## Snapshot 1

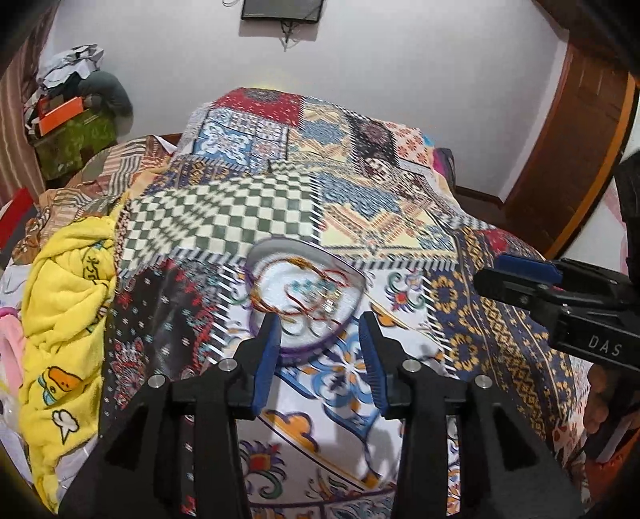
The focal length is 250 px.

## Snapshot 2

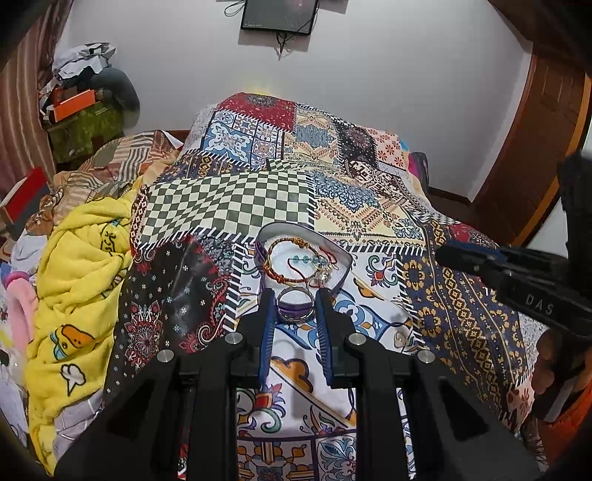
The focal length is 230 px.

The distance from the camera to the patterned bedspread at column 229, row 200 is twenty-eight centimetres.
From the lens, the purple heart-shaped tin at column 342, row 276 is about twenty-one centimetres away.
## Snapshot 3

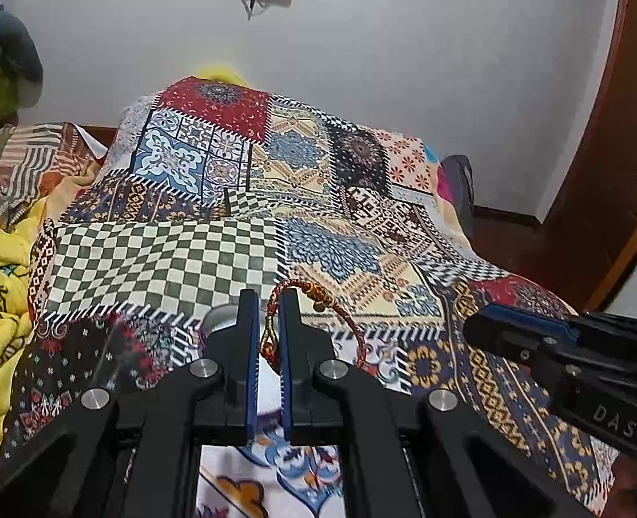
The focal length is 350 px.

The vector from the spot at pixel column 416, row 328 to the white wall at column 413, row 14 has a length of one hundred forty-four centimetres.
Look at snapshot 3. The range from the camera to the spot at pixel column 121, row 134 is fifty-six centimetres.
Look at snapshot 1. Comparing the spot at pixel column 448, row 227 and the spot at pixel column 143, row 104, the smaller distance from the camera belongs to the spot at pixel column 448, row 227.
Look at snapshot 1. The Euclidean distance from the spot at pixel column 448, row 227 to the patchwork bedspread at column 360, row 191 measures fourteen centimetres.
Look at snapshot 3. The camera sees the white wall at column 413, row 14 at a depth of one hundred twenty-one centimetres.
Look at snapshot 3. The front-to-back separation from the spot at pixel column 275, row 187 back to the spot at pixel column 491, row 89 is eighty-six centimetres.
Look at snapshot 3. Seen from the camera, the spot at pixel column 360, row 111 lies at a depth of one hundred forty-nine centimetres.
